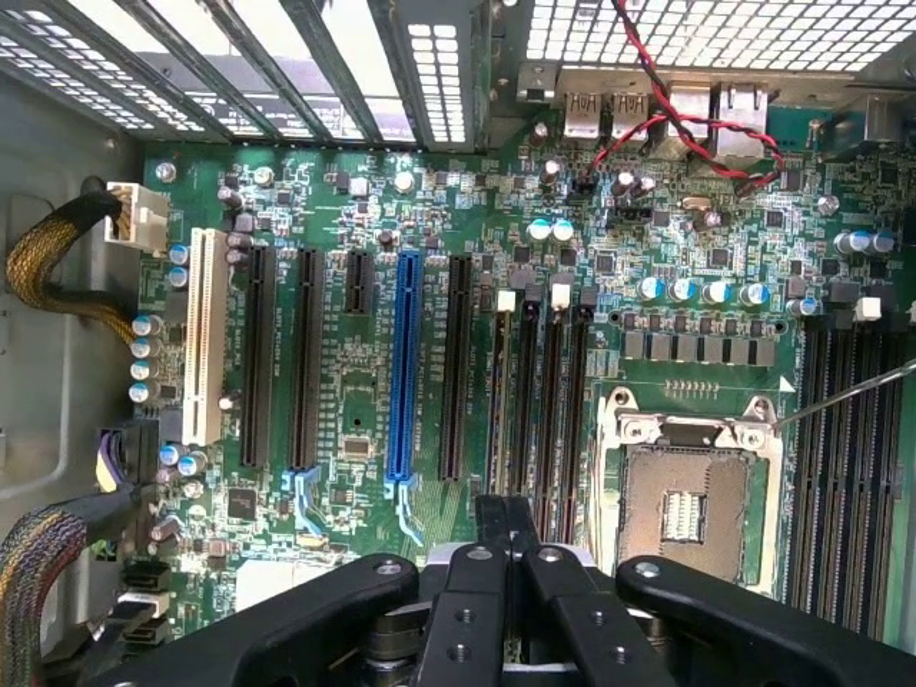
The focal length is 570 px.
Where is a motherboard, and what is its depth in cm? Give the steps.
Location: (392, 337)
Endpoints: (138, 368), (869, 374)
Size in the image = √((869 - 138)² + (374 - 368)²) = 731 px
Physical size ≈ 29.2 cm
Depth = focal length × physical size / size in the image = 570 × 29.2 / 731 = 22.8 cm
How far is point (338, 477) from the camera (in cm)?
23.5
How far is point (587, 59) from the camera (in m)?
0.188
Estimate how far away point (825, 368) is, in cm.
22.2
